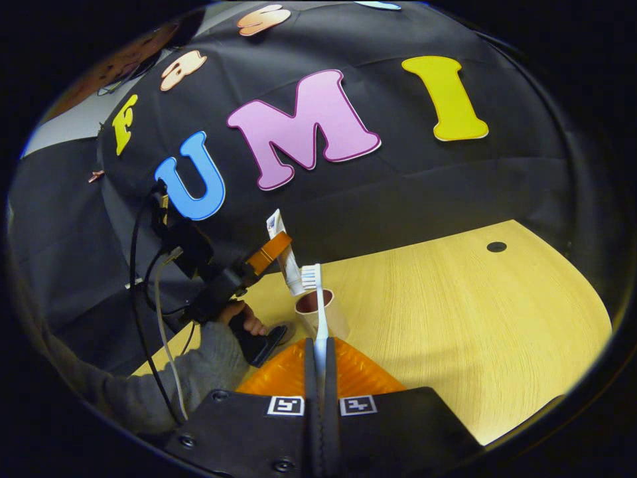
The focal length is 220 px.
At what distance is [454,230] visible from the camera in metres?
0.524

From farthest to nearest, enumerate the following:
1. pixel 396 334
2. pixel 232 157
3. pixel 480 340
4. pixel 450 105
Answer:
pixel 232 157 → pixel 450 105 → pixel 396 334 → pixel 480 340

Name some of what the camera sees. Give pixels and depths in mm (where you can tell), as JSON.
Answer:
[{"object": "wooden desktop", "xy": [456, 318], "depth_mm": 271}, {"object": "grey sleeve", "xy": [184, 378]}, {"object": "toothbrush", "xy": [320, 312]}]

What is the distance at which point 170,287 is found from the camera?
2.822 ft

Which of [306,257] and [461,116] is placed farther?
[306,257]

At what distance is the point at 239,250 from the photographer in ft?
2.479

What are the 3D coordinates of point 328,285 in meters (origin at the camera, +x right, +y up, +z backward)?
(0.027, -0.142, -0.568)

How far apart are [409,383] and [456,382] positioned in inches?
2.67

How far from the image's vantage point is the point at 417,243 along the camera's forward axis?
583 millimetres

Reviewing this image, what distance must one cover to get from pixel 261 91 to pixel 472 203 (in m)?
0.672

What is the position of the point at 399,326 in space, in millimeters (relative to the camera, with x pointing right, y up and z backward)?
(141, -169, -320)

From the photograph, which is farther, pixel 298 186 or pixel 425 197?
pixel 298 186

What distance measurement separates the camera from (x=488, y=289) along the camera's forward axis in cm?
28.6

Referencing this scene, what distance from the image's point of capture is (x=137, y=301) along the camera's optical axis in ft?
2.344

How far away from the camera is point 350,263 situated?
64.2 centimetres

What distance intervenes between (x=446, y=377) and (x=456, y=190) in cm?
48.6

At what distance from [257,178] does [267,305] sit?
41.9 centimetres

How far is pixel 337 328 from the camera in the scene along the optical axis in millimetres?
336
